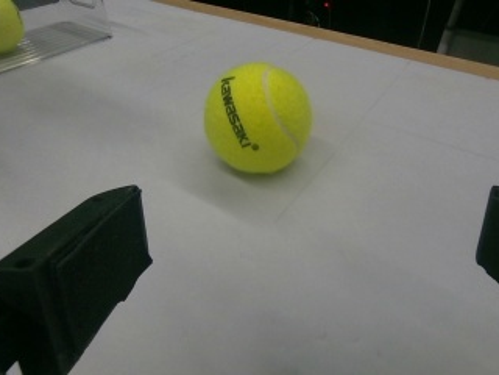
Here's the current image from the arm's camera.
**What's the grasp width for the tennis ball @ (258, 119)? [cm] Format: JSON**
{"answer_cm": 5.9}

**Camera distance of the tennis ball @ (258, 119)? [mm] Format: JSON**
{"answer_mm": 177}

